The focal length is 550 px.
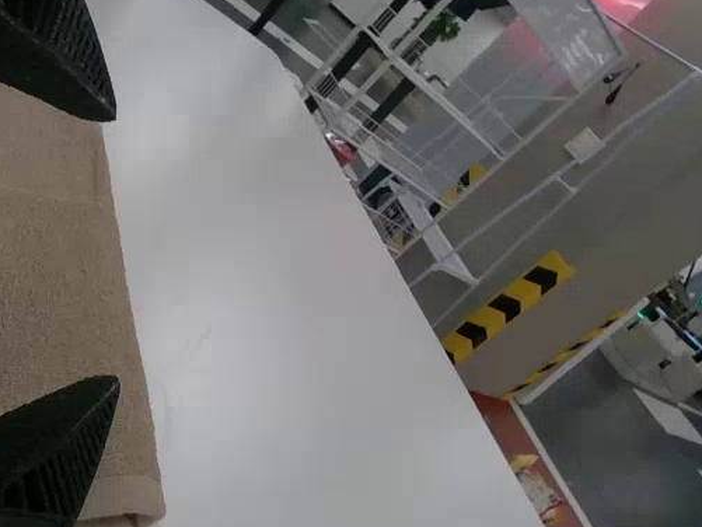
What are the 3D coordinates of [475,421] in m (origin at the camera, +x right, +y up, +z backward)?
(0.125, -0.159, -0.567)

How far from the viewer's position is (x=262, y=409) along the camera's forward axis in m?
0.355

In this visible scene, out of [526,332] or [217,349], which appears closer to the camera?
[217,349]

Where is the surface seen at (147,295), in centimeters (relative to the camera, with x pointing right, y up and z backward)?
(-13.1, -2.0, -35.2)

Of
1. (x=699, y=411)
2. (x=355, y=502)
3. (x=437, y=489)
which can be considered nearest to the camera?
(x=355, y=502)

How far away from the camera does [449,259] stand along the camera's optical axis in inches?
90.74

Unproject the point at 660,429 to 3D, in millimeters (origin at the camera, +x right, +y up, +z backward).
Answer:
(3068, -1651, -5610)

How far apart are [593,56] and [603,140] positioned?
383 millimetres

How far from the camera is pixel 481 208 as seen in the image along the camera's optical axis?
259.2 centimetres

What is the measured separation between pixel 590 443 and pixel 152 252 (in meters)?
3.895

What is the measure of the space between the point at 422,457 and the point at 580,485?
9.851ft

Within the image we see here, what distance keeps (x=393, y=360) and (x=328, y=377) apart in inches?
4.35

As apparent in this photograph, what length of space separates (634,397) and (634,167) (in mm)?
4470

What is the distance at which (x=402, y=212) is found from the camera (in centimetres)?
248.2

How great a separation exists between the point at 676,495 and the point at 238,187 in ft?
16.018

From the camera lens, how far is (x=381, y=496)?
1.247 ft

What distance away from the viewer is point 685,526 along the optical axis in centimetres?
389.7

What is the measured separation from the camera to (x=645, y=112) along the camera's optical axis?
1.946m

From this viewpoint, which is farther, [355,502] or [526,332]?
[526,332]

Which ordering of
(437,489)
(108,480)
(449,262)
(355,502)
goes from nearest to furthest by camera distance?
(108,480) → (355,502) → (437,489) → (449,262)

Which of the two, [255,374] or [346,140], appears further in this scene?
[346,140]

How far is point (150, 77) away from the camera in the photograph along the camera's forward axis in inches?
23.05

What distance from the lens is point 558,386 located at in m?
4.067
